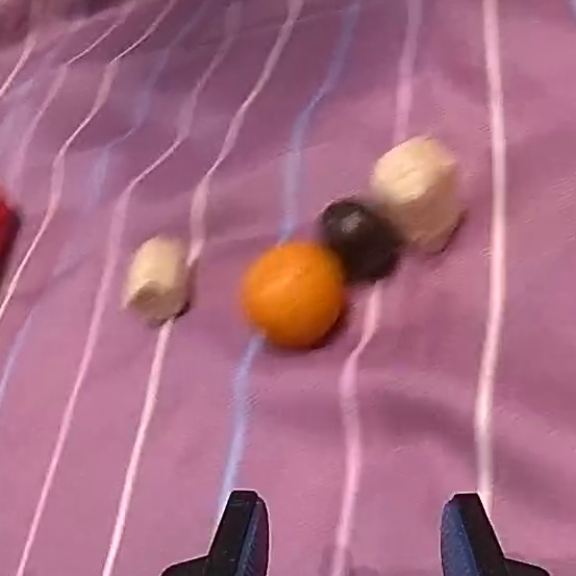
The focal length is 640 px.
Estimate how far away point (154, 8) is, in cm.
43.6
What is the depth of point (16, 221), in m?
0.347
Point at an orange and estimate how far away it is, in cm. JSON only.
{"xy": [297, 285], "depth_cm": 20.2}
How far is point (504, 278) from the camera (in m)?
0.204
